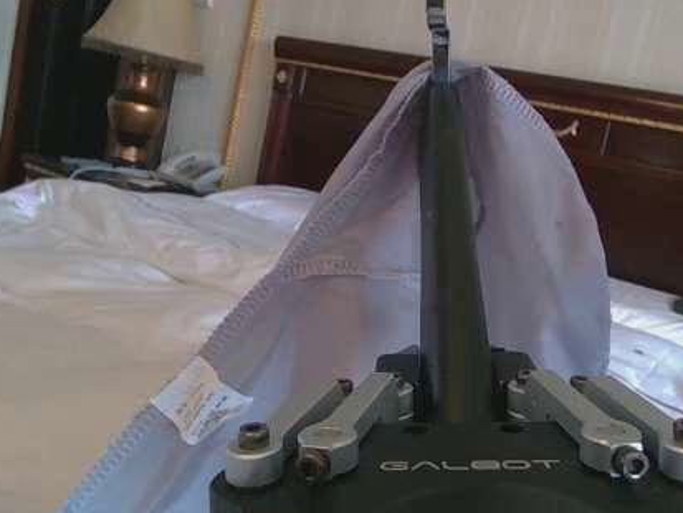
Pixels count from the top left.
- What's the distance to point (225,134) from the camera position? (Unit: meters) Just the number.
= 2.651
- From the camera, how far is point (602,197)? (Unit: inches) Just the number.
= 70.6
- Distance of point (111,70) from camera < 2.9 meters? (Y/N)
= N
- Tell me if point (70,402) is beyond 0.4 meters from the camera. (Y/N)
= Y
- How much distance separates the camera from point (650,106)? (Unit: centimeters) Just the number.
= 168.6
